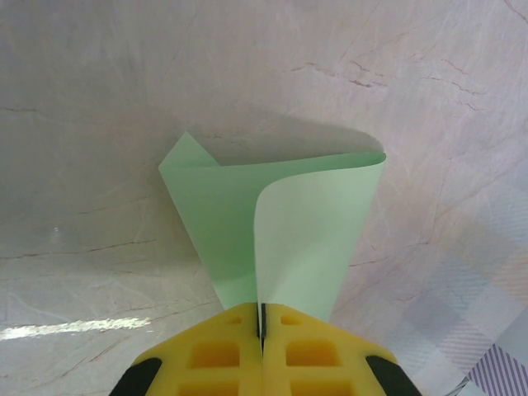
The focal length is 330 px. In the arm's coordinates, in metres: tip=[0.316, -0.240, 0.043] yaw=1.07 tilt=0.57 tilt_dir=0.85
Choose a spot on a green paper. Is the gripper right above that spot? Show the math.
Green paper: pixel (307, 218)
Spot straight below the gripper: (222, 268)
Gap right in the picture ≈ 0.035 m
Gap up in the picture ≈ 0.009 m
Picture right, in the arm's axes = (cos(yaw), sin(yaw)) = (cos(1.07), sin(1.07)) = (0.480, 0.877)
Picture up, in the arm's axes = (-sin(yaw), cos(yaw)) = (-0.877, 0.480)
Move = gap right * picture right + gap up * picture up = 0.035 * (0.480, 0.877) + 0.009 * (-0.877, 0.480) = (0.009, 0.035) m
New position = tip + move = (0.316, -0.240) + (0.009, 0.035) = (0.325, -0.205) m
Length of the move = sqrt(0.009^2 + 0.035^2) = 0.036 m
Lined up (within 0.02 m)? 0.036 >= 0.02, so no
